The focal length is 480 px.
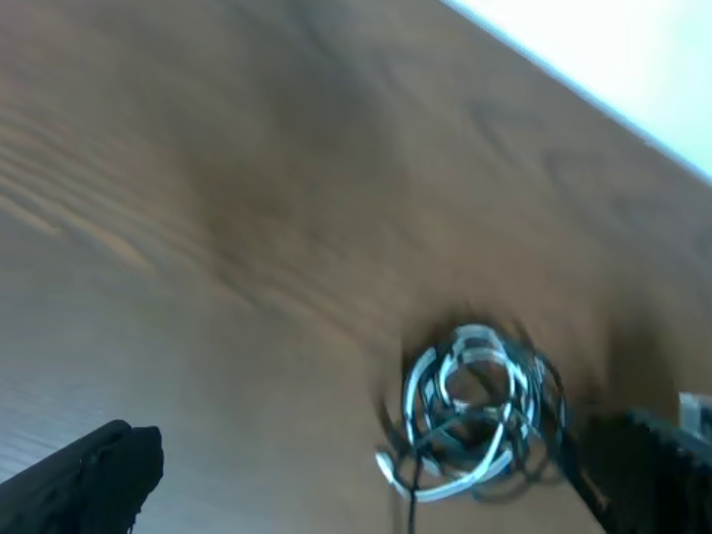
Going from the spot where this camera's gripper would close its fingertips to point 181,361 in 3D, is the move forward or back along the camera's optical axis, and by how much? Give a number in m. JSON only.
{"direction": "forward", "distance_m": 0.231}

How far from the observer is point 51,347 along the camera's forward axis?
0.30m

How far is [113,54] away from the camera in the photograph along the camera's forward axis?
13.31 inches

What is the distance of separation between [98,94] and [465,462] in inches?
15.39

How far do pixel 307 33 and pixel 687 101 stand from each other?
0.39 metres

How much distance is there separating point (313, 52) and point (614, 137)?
351 mm

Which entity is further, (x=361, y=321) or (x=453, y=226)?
(x=453, y=226)

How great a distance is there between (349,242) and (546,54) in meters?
0.30

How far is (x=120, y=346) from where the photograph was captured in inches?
12.36

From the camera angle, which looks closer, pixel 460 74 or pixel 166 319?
pixel 166 319

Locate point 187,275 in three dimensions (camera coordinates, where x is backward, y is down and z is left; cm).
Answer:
(-33.6, 0.6, 11.6)

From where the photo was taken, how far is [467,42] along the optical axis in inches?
18.30

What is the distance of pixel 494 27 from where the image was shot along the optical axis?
48.2 centimetres

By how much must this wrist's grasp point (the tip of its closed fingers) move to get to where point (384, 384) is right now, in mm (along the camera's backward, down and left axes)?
(-285, 59, -21)

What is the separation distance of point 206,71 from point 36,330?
21.2cm

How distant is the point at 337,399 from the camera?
1.194 feet

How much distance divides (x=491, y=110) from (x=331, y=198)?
19.6 centimetres

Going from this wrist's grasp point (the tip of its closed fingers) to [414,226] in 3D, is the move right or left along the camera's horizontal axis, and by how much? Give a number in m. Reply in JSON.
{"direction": "right", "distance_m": 0.049}

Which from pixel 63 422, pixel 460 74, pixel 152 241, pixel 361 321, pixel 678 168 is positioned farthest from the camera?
pixel 678 168

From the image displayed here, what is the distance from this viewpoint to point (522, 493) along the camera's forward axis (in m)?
0.41

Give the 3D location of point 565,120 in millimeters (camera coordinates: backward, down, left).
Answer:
(-501, -155, -222)

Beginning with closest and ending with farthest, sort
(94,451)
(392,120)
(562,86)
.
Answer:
1. (94,451)
2. (392,120)
3. (562,86)

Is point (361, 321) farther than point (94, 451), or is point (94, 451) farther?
point (361, 321)

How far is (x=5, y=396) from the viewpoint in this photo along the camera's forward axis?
287 mm

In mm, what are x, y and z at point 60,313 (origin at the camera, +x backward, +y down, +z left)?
(-304, 29, 184)

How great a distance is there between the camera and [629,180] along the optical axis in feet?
1.73

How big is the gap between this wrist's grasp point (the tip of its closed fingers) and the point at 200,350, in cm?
26.1
